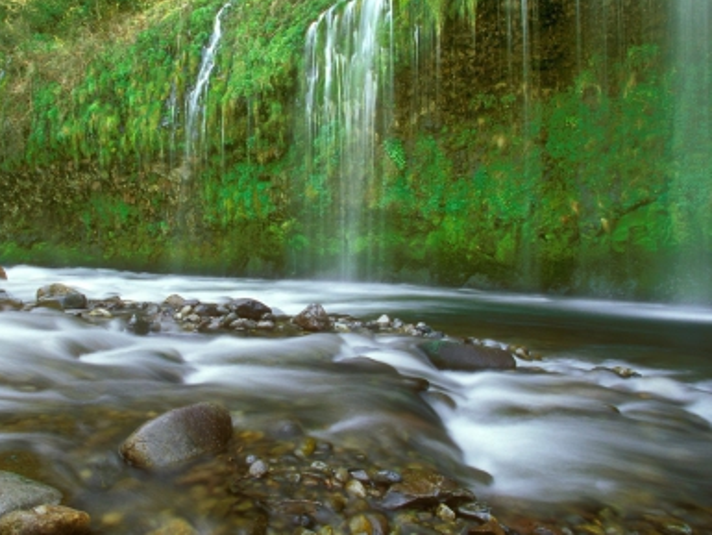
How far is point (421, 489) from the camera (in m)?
2.387
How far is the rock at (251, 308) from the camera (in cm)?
602.3
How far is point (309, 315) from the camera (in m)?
5.693
